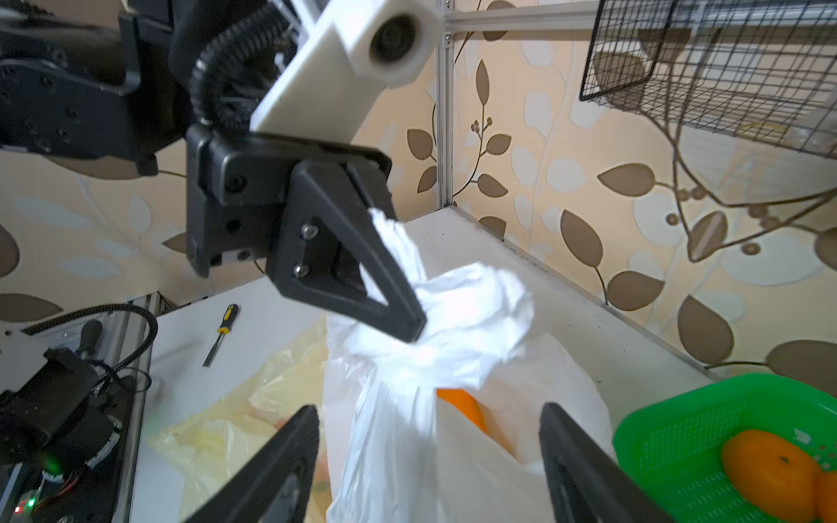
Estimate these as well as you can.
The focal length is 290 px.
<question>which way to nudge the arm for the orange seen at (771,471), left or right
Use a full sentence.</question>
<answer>For alignment with the orange seen at (771,471), the direction of travel is right.</answer>
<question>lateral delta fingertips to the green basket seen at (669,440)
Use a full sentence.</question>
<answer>Relative to the jaws, the side-to-side position of the green basket seen at (669,440) is 26.2 cm to the right.</answer>
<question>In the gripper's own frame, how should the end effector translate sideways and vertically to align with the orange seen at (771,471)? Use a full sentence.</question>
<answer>The in-plane displacement from the gripper axis to the orange seen at (771,471) amounts to 34.5 cm to the right and 22.3 cm down.</answer>
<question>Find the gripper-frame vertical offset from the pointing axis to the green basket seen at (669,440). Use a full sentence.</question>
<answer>The up/down offset of the green basket seen at (669,440) from the tool axis, in the gripper frame, is 21.9 cm down.</answer>
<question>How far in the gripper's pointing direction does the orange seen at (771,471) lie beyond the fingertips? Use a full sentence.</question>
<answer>Along the tool axis, the orange seen at (771,471) sits beyond the tool tip by 11.2 cm.</answer>
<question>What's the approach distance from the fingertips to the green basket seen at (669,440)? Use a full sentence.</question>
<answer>Along the gripper's pointing direction, the green basket seen at (669,440) lies ahead of the fingertips by 13.9 cm.</answer>
